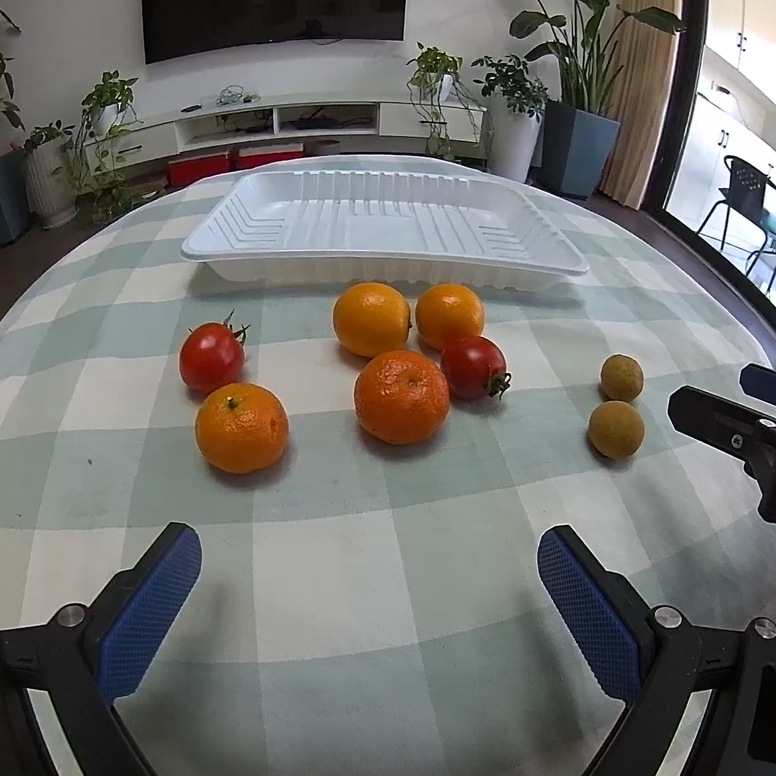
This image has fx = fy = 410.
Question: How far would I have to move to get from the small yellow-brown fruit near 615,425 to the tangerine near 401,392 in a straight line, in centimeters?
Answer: 10.4

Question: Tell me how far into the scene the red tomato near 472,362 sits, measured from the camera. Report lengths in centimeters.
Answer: 19.0

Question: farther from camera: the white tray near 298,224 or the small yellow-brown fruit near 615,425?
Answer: white tray

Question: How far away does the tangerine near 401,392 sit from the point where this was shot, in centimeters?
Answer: 16.6

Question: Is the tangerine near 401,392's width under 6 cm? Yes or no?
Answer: Yes.

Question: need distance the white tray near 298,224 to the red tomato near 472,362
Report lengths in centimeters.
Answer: 23.6

